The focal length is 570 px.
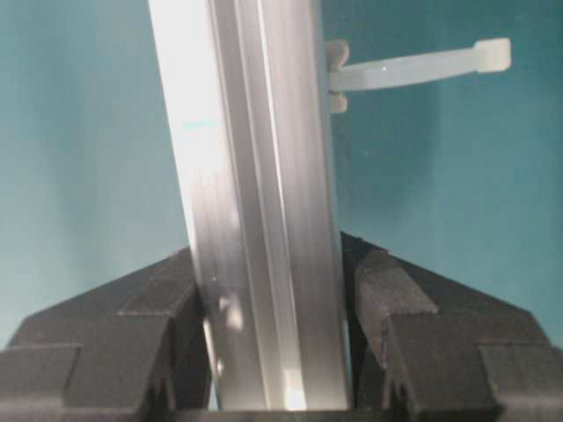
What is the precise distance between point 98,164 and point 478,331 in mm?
221

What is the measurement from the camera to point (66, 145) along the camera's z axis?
0.265 meters

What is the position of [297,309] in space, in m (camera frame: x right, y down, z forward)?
(0.004, 0.018, 0.112)

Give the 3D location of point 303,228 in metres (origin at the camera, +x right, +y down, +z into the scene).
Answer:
(0.005, 0.002, 0.108)

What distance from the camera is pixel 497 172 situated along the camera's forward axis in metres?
0.268

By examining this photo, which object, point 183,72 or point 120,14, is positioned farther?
point 120,14

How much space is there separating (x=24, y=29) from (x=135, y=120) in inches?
2.34

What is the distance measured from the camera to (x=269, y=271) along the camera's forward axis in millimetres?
110

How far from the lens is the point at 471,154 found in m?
0.265

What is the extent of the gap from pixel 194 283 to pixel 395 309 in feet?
0.128

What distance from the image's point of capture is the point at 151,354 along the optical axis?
87mm

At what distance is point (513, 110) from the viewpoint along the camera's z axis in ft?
0.842

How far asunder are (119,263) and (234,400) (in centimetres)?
18.4

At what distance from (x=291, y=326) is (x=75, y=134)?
0.617ft

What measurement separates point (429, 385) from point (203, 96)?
0.061 meters

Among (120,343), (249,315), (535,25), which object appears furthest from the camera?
(535,25)

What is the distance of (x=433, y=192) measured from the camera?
0.272 meters

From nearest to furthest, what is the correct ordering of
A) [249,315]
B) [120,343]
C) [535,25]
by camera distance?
[120,343] < [249,315] < [535,25]

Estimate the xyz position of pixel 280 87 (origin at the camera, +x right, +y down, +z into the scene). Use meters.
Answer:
(0.000, -0.023, 0.101)

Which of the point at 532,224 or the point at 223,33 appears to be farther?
the point at 532,224

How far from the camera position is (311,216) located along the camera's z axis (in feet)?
0.352

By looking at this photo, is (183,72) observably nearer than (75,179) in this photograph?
Yes

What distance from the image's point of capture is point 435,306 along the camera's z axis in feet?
0.307
